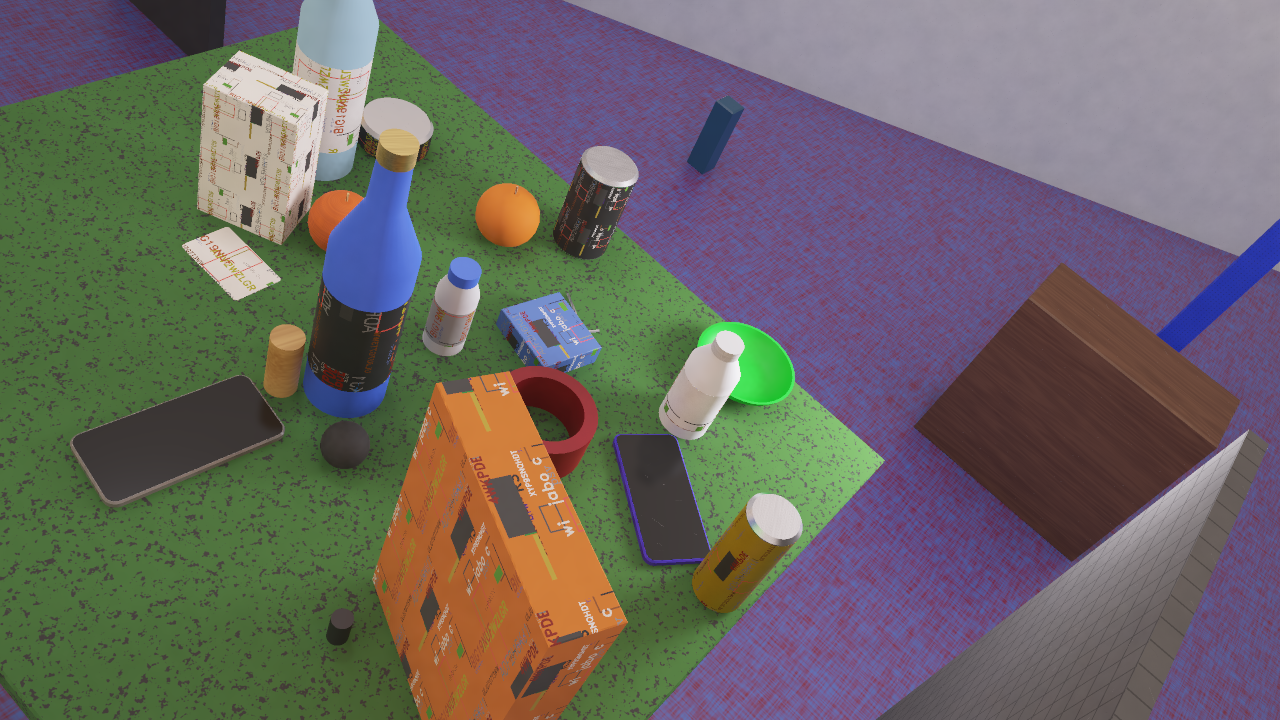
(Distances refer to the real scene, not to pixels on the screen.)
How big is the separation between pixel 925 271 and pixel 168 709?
8.752 feet

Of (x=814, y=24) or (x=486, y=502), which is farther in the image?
(x=814, y=24)

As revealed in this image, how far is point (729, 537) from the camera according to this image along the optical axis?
92.7 cm

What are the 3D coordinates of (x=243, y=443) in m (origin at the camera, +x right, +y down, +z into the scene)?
(-0.345, 0.073, 0.921)

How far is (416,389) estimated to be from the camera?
3.381 feet

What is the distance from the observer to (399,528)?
80.7 cm

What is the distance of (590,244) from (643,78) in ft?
7.12

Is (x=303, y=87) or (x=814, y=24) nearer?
(x=303, y=87)

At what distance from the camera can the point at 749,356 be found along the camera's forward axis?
1213mm

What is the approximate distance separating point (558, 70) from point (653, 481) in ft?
7.56

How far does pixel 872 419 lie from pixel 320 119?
186.3 cm

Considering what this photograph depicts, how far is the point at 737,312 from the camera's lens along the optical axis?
8.891 ft

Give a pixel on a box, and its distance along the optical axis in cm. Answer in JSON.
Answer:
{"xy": [491, 566], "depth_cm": 66.1}

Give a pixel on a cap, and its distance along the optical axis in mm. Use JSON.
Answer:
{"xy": [339, 626], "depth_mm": 824}

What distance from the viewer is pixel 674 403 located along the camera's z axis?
3.557 ft

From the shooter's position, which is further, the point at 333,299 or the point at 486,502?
the point at 333,299

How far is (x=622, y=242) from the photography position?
127.2cm

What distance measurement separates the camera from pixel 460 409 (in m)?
0.69

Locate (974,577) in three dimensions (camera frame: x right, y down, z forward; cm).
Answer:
(76.1, 49.5, 241.0)
